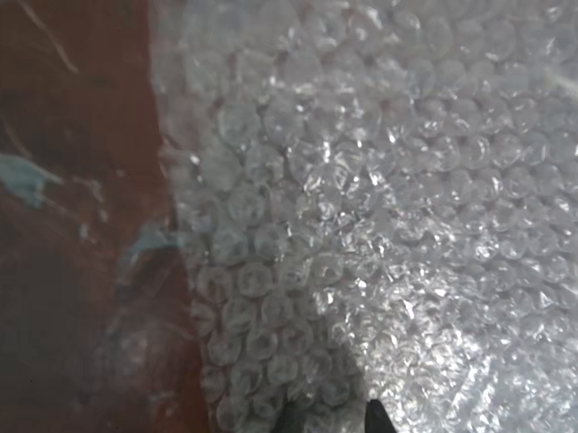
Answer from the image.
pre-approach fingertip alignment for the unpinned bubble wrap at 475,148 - Right: 4 centimeters and up: 7 centimeters
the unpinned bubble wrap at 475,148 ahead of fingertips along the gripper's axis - 3 centimeters
